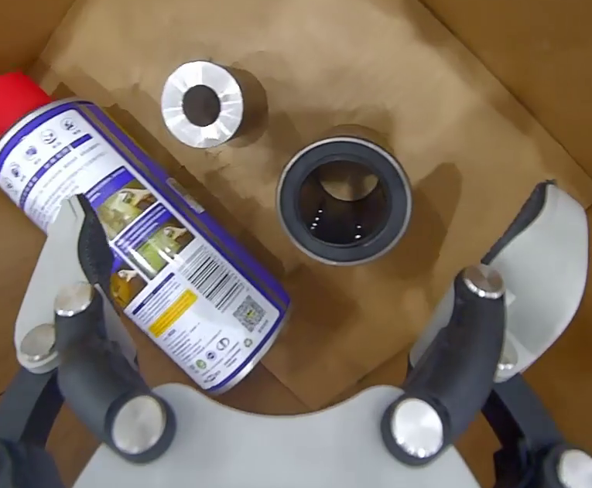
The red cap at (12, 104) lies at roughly 0.171 meters from the camera.
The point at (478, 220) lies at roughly 0.201 meters from the camera.
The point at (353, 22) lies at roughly 0.172 meters from the camera.
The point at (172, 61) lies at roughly 0.194 meters from the camera.
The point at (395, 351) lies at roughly 0.241 meters from the camera.
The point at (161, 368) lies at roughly 0.206 meters from the camera.
